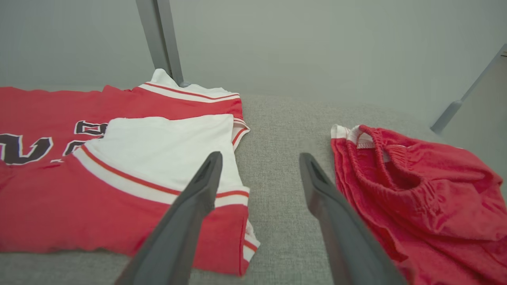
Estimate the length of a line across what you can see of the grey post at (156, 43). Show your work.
Actual size ≈ 7.9 cm
Edge pixels: (147, 46), (175, 39)
Apparent size = sqrt((175 - 147)^2 + (46 - 39)^2) = 29 px
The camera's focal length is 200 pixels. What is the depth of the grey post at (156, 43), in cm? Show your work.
Depth = focal length * actual size / apparent size = 200 * 7.9 / 29 = 54.5 cm
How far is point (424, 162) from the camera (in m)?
0.18
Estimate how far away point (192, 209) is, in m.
0.07
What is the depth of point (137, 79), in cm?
57.3
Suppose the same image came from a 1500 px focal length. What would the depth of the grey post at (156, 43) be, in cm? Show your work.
Depth = focal length * actual size / apparent size = 1500 * 7.9 / 29 = 408.6 cm
